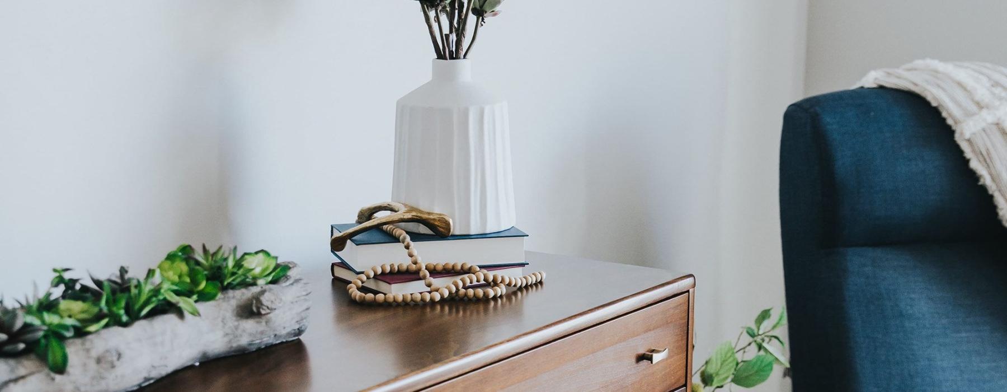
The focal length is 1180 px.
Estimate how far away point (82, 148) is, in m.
1.255
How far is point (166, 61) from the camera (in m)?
1.317
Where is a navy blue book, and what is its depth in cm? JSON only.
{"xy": [432, 248], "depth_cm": 135.5}
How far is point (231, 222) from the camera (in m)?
1.397
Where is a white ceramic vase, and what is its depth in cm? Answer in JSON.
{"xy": [454, 152], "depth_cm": 137.7}
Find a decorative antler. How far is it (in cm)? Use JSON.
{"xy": [390, 219], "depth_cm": 135.7}
